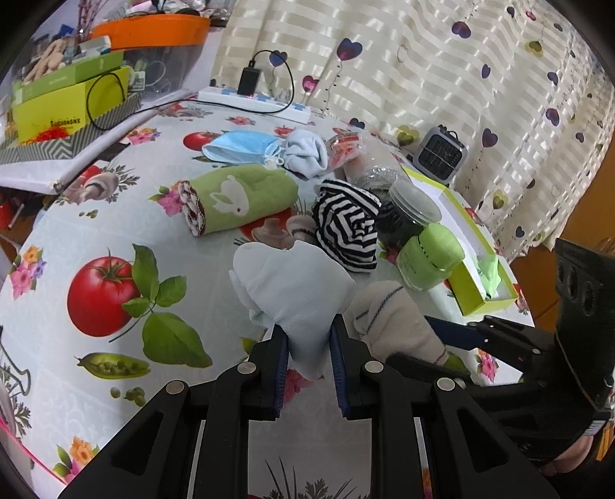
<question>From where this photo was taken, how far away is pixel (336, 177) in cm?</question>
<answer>roughly 32.6 centimetres</answer>
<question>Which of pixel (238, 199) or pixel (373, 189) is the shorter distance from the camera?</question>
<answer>pixel (238, 199)</answer>
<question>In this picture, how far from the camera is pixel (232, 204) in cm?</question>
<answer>roughly 18.5 centimetres</answer>
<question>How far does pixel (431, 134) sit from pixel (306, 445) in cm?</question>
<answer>roughly 65.0 centimetres</answer>
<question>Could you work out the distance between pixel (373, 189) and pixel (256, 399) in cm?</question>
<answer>roughly 27.2 centimetres</answer>
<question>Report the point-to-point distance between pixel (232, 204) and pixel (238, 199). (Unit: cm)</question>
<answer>roughly 0.9 centimetres</answer>
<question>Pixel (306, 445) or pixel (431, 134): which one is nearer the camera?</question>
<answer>pixel (306, 445)</answer>
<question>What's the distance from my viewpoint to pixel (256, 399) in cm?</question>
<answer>roughly 6.7 centimetres</answer>
